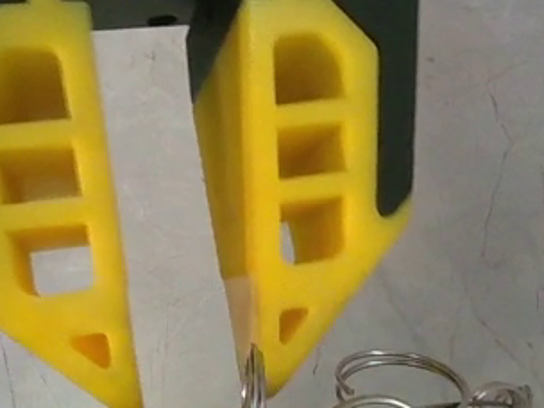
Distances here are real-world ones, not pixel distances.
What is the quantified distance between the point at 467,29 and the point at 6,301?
0.982 feet

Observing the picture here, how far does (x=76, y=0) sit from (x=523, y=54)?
291mm

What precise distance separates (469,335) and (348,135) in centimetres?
18.4

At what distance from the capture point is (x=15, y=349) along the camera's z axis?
252mm

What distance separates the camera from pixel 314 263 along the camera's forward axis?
0.11 m

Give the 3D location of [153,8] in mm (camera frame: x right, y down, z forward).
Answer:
(-24, -39, 139)

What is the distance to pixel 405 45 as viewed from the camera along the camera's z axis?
0.10m

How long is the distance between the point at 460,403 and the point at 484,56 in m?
0.17

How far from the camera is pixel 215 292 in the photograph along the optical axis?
10.57 inches

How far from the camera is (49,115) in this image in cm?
10.1

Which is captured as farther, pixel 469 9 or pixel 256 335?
pixel 469 9

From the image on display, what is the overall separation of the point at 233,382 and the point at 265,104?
17.2 cm

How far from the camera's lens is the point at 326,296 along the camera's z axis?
0.355ft

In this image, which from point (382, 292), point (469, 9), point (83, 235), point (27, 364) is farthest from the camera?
point (469, 9)

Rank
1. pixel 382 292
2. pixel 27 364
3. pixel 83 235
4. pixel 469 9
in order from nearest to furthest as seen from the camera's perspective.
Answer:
pixel 83 235 → pixel 27 364 → pixel 382 292 → pixel 469 9

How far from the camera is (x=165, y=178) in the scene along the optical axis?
0.959ft

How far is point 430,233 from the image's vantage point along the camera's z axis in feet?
0.94

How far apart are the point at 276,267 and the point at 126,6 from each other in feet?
0.21

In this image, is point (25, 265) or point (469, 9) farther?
point (469, 9)

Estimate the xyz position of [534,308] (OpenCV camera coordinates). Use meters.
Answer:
(0.100, 0.040, 0.274)

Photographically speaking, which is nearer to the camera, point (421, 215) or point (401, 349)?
point (401, 349)

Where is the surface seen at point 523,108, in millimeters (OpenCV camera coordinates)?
(114, -44, 323)

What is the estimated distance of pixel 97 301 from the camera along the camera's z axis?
9.8 cm
